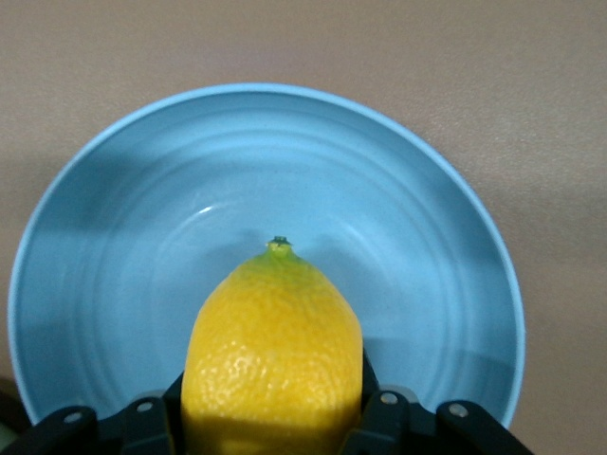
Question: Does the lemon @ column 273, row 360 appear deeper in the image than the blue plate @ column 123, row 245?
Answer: No

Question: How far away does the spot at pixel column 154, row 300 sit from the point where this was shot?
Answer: 0.160 m

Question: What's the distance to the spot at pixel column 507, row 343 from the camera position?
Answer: 0.134 m

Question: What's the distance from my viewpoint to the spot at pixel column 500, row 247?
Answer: 0.128 m

